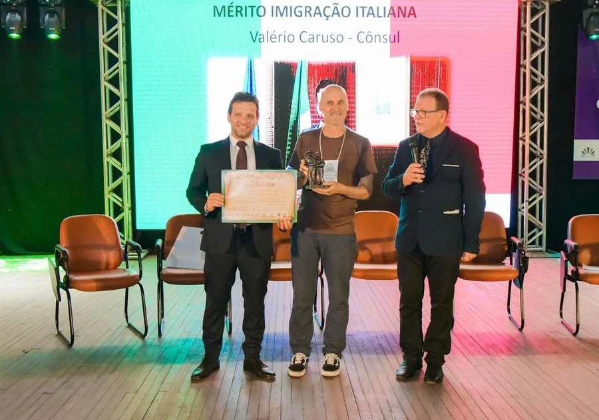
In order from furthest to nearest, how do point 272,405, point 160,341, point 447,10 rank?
point 447,10
point 160,341
point 272,405

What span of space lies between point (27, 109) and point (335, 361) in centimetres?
652

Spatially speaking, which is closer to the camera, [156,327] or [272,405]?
[272,405]

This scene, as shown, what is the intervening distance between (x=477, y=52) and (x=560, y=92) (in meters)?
1.51

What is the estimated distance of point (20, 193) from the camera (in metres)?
8.04

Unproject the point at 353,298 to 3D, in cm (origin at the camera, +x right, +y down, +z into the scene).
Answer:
(54, 90, 554)

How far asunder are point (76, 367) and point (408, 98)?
17.9 feet

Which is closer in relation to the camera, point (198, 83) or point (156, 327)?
point (156, 327)

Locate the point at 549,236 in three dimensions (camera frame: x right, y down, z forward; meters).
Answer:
(3.70, 0.39, 8.15)

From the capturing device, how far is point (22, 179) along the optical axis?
8.02 meters

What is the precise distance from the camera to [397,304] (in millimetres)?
5309

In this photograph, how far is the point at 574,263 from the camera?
427 centimetres

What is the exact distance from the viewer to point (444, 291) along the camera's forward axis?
3.27 m

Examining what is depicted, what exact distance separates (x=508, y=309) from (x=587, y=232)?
91 centimetres

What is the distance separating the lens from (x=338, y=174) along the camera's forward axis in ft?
10.9

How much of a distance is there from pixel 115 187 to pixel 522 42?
5.88 m

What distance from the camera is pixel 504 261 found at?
4.87 meters

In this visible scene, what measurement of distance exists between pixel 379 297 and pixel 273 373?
7.89 ft

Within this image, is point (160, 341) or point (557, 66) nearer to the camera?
point (160, 341)

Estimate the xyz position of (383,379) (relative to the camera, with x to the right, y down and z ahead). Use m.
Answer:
(0.52, 1.05, 3.39)

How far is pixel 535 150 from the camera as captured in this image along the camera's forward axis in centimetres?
789

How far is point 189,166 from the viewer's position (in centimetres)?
755

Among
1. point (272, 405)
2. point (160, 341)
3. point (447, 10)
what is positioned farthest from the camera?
point (447, 10)
